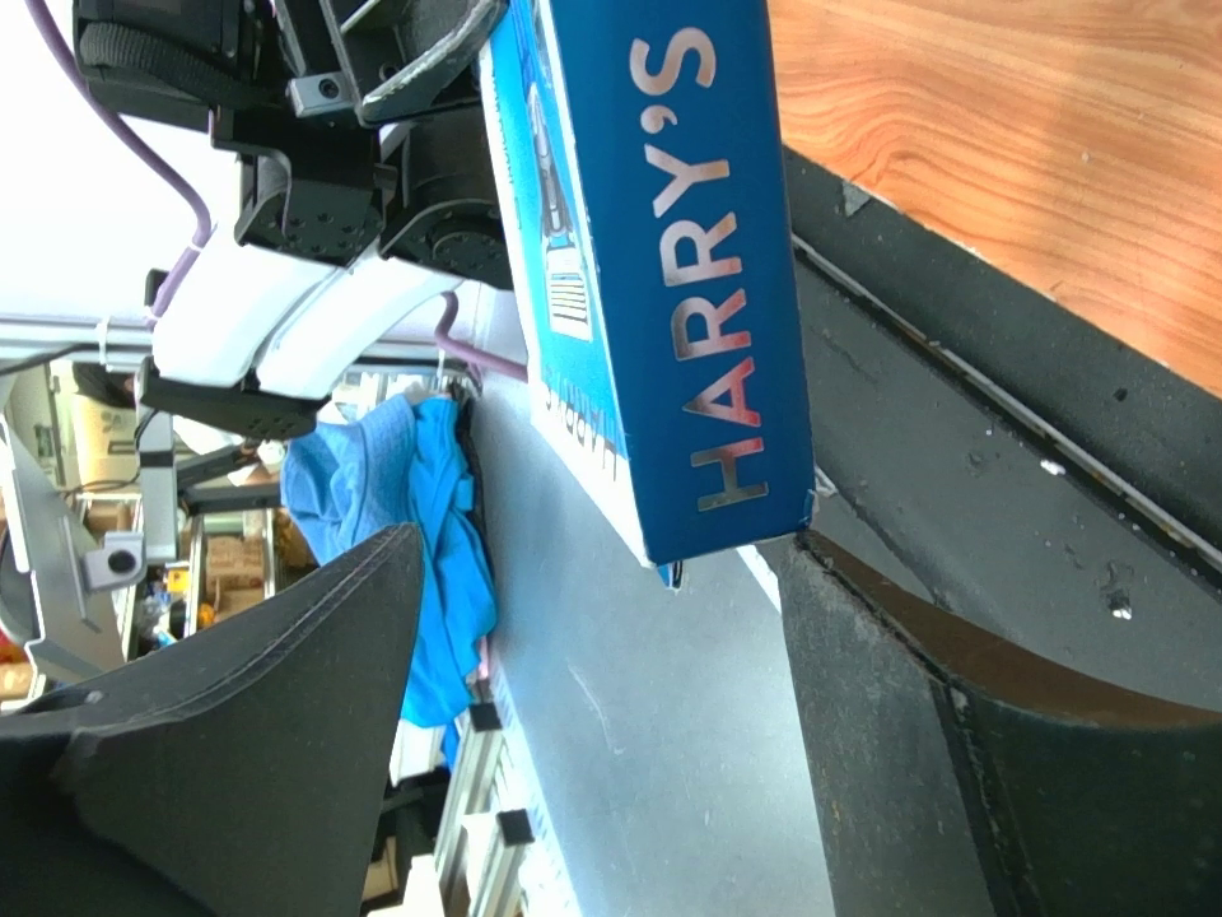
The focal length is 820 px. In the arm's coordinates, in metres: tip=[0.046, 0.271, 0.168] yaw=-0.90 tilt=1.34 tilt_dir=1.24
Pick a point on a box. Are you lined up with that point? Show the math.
Box: at (628, 80)
Where the gripper would land if lowered straight down: (1166, 537)
Error right in the picture: about 0.042 m (as if seen from straight overhead; perspective puts the point's pixel left of the landing spot)
Error up in the picture: about 0.065 m
Picture right, in the arm's axes = (cos(yaw), sin(yaw)) = (cos(-0.90), sin(-0.90)) = (0.622, -0.783)
Picture up, in the arm's axes = (-sin(yaw), cos(yaw)) = (0.783, 0.622)
Move = error right * picture right + error up * picture up = 0.042 * (0.622, -0.783) + 0.065 * (0.783, 0.622) = (0.077, 0.008) m
Target = tip + move = (0.046, 0.271) + (0.077, 0.008) = (0.123, 0.279) m
Length of the move = sqrt(0.077^2 + 0.008^2) = 0.077 m
Lined up (within 0.02 m)? 0.077 >= 0.02, so no
